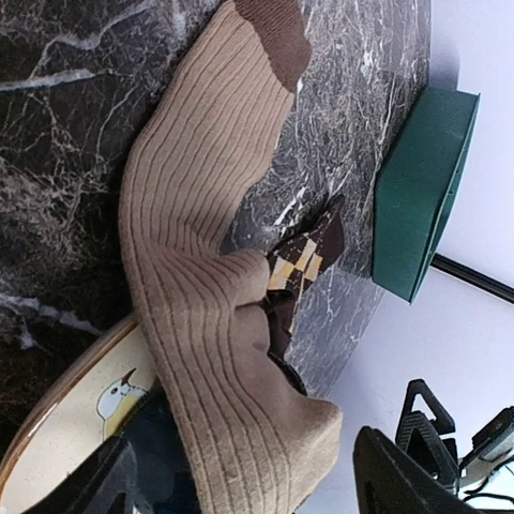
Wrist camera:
Query: If the left and right halves of the photo were swapped, would the green plastic divided tray at pixel <421, 171> end up in the right half?
Result: no
Query: Suppose the green plastic divided tray at pixel <421, 171> gets flicked horizontally so it leaves the picture as soon as possible. Does it go left or right?
Result: right
